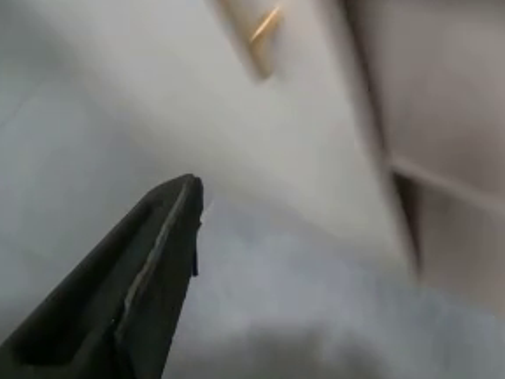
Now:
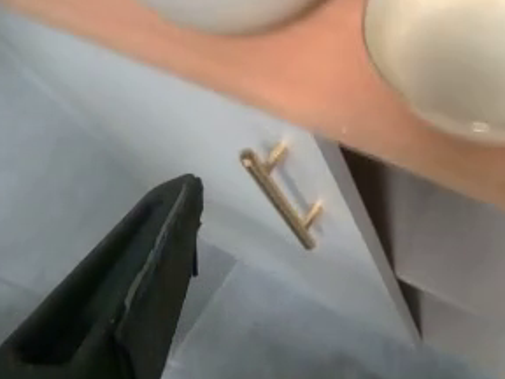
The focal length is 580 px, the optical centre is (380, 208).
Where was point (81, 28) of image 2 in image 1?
out of view
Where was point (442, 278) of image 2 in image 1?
[446, 171]
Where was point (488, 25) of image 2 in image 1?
out of view
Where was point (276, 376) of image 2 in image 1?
[251, 333]
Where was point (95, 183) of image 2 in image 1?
[27, 78]
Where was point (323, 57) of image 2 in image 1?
out of view
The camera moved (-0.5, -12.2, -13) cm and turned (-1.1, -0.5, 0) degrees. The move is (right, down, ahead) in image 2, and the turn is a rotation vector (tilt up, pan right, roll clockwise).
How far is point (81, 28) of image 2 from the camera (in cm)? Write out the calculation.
Match in image 1: out of view, so can't triangulate
Depth by eye ≈ 35.1 cm
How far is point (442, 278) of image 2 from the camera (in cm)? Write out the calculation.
Match in image 1: (446, 171)
Lens distortion: small
Corrected for the turn = (446, 171) rotated by (1.1, 0.5, 0) degrees = (451, 160)
Disparity in y = 160 − 278 = -118 px
Pixels from centre = 160 − 208 = -48 px
Depth = (focal length × move down − pixels from centre × move ahead) ÷ disparity = (580 × (-12.2) − (-48) × (-13)) ÷ (-118) = (-7076 − 624) ÷ (-118) = -7700 ÷ (-118) = 65.3 cm
